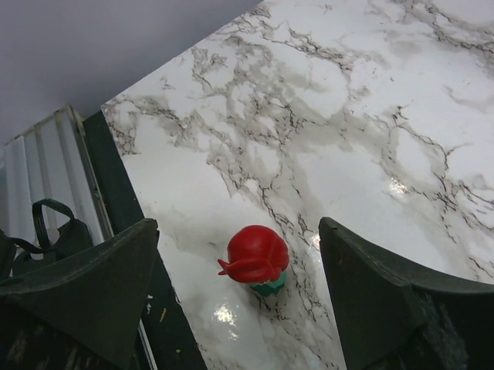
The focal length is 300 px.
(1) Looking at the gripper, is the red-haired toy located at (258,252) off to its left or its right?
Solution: right
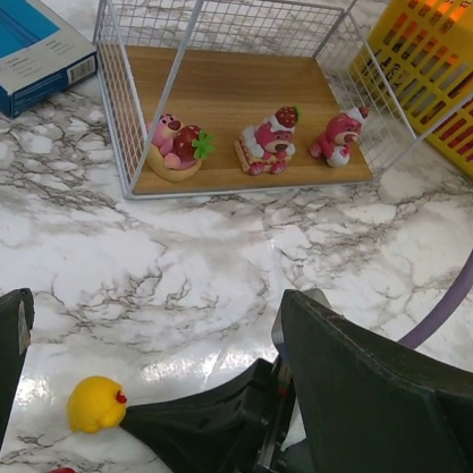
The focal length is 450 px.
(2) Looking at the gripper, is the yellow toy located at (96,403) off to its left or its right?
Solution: left
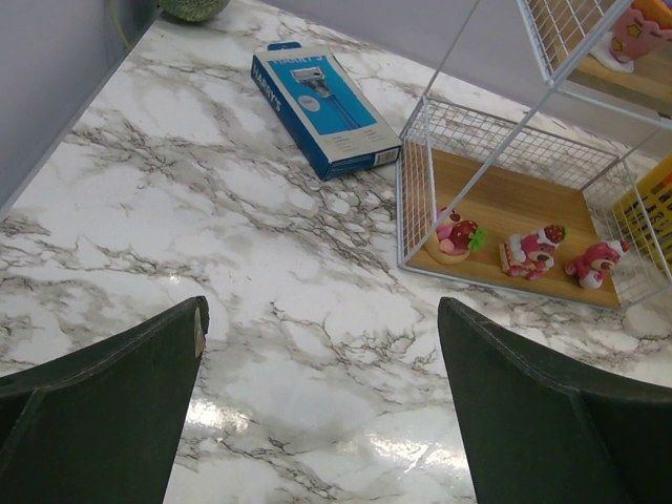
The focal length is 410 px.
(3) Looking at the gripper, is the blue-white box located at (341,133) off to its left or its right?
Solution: right
